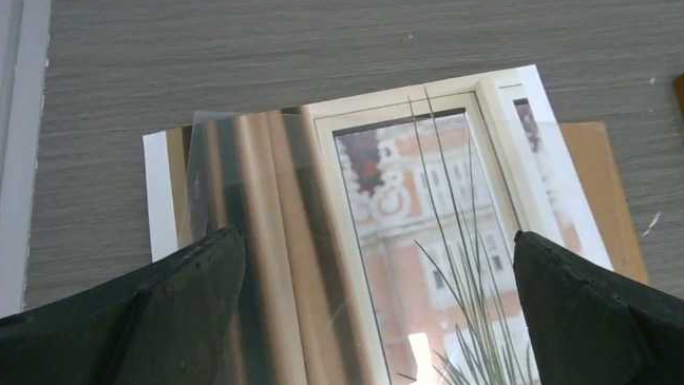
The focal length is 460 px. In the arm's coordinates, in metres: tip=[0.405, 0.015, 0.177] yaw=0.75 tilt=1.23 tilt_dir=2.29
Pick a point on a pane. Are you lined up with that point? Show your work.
Pane: at (402, 192)
Spot straight below the gripper: (361, 294)
Error right in the image ≈ 0.027 m
Error up in the image ≈ 0.069 m
Image right, in the arm's axes = (cos(yaw), sin(yaw)) = (cos(0.75), sin(0.75)) = (0.732, 0.682)
Image up, in the arm's axes = (-sin(yaw), cos(yaw)) = (-0.682, 0.732)
Move = error right × image right + error up × image up = 0.027 × (0.732, 0.682) + 0.069 × (-0.682, 0.732) = (-0.027, 0.069) m
New position = tip + move = (0.405, 0.015) + (-0.027, 0.069) = (0.378, 0.084) m
Length of the move = √((-0.027)² + 0.069²) = 0.074 m
Lined up (within 0.02 m)? 0.074 ≥ 0.02, so no
